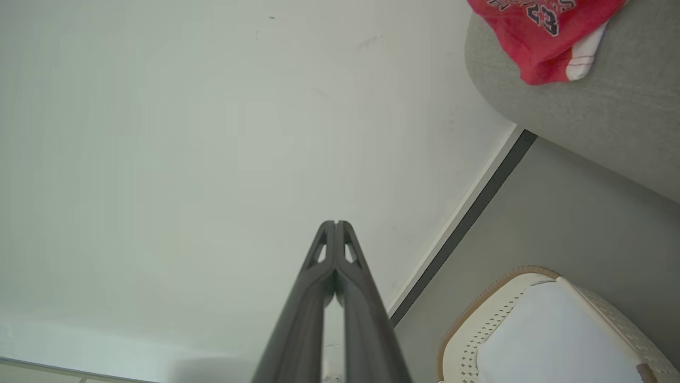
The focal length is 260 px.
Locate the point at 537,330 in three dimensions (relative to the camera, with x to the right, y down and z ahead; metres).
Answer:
(0.321, 0.190, 0.405)

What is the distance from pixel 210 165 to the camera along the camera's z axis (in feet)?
1.82

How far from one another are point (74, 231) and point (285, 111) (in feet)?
2.01

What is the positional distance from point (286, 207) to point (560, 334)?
1.824ft

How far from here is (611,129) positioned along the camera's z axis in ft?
0.60

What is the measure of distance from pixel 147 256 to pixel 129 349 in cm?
47.6

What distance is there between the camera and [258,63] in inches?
18.10

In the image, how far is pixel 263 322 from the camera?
828 mm

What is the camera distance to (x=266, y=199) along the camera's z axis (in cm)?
60.4

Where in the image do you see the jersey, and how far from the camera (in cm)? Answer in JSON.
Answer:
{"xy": [537, 38], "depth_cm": 21.4}

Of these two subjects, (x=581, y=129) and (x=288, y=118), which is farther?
(x=288, y=118)

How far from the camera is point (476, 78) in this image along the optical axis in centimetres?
34.6

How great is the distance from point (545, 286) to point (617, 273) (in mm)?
112

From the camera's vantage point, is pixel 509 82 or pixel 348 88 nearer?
pixel 509 82

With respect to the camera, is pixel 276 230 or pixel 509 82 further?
pixel 276 230

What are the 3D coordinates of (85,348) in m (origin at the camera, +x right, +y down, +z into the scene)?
(-0.889, 0.477, 0.856)

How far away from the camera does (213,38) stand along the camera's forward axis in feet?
1.43

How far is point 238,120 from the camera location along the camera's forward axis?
20.03 inches
